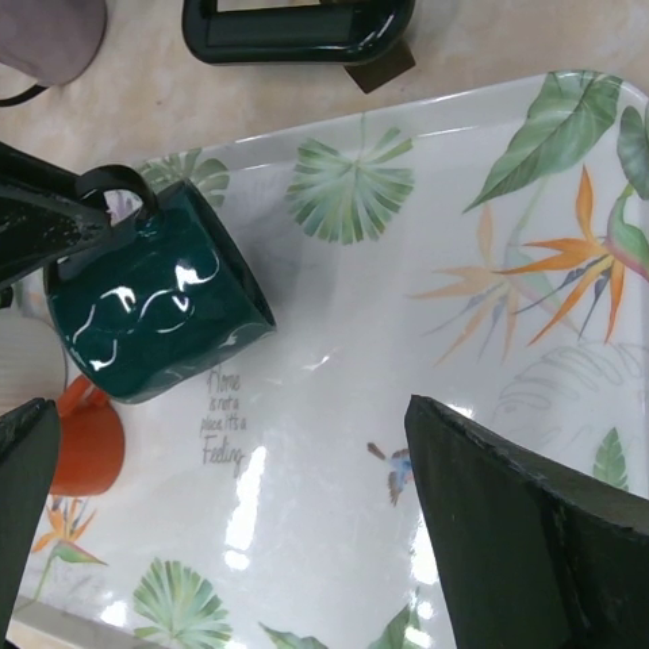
Input: If the wrist turned the camera away from the green mug, would it be turning left or right?
Output: right
Input: Suppose the tray @ (452, 223) gets nudged to the left in the picture; would it end up more centred?
Output: yes
Input: Which way, right or left, is the correct direction to pan the camera to centre the green mug?
Output: left
